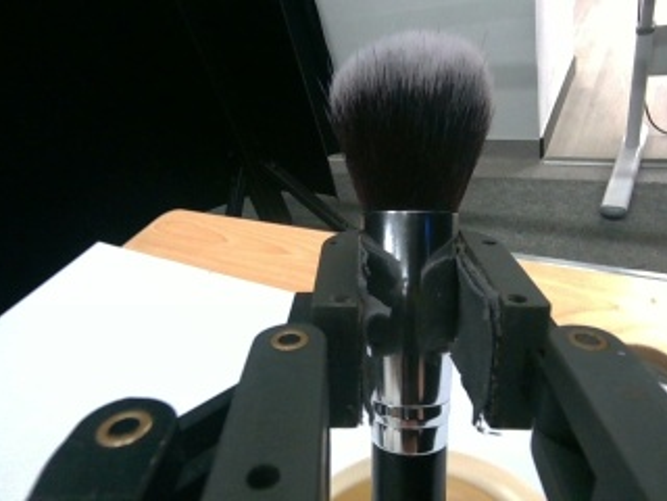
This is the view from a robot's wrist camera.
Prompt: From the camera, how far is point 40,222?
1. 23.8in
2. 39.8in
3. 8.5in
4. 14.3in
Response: 2

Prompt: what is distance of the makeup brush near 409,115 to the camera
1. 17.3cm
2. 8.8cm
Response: 2

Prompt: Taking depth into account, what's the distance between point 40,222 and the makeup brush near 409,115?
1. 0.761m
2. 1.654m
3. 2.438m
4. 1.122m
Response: 4

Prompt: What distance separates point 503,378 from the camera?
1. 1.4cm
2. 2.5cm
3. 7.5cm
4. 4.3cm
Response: 3

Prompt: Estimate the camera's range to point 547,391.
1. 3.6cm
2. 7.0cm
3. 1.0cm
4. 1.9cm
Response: 2

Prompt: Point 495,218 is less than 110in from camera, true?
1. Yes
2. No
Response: 1

